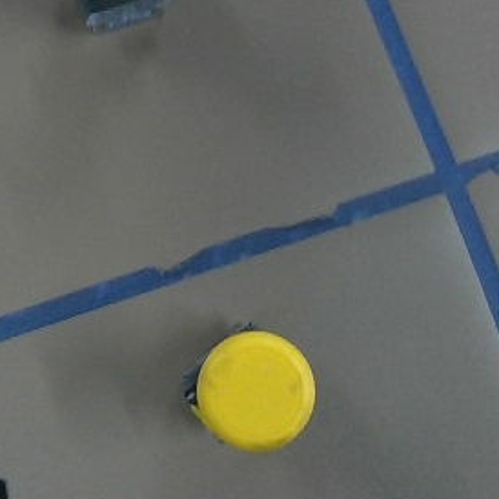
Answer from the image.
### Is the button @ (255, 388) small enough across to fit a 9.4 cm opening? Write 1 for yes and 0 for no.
1

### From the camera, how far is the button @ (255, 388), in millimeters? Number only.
275

